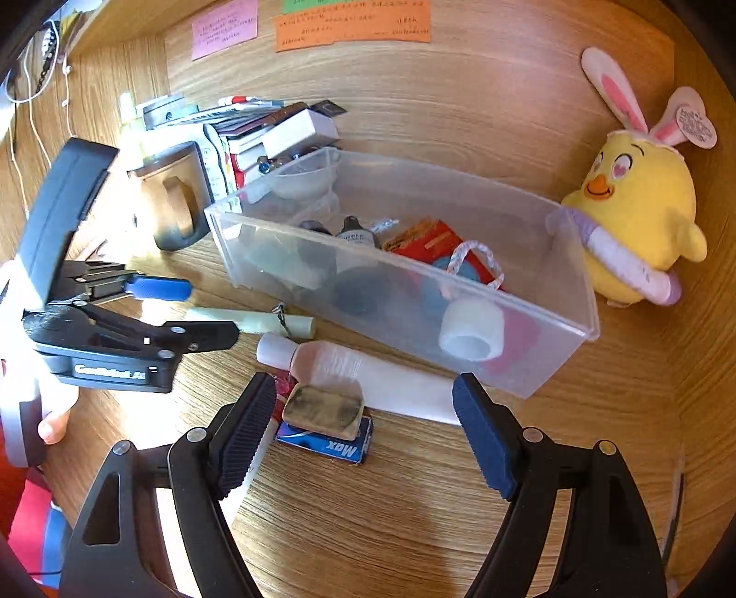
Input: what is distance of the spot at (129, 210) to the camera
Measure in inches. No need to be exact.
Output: 14 inches
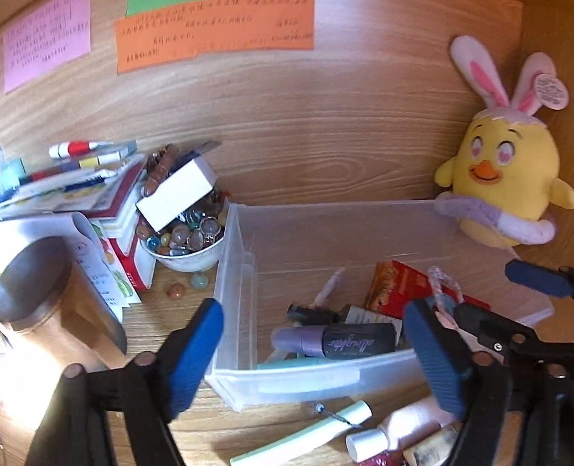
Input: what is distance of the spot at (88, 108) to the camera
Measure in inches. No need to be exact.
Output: 9 inches
